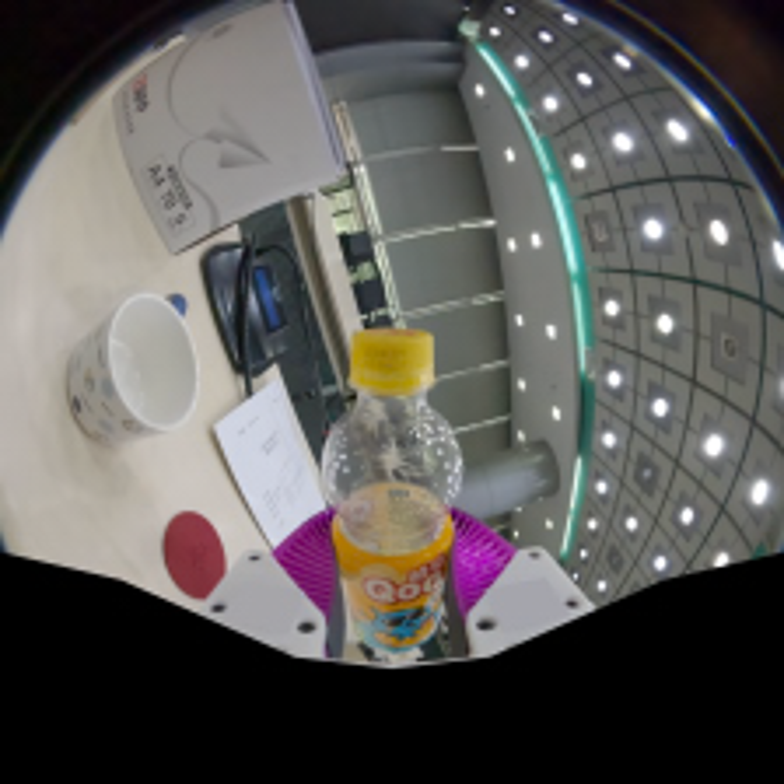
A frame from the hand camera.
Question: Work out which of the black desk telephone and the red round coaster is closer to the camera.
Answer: The red round coaster

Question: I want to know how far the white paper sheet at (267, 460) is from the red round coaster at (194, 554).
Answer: 20.7 centimeters

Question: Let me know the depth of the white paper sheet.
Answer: 41.1 centimeters

